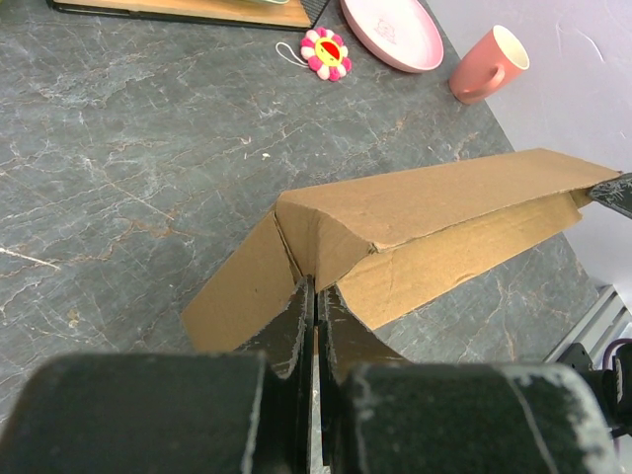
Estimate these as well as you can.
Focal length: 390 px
fingertip-to-paper box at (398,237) distance: 1.5 in
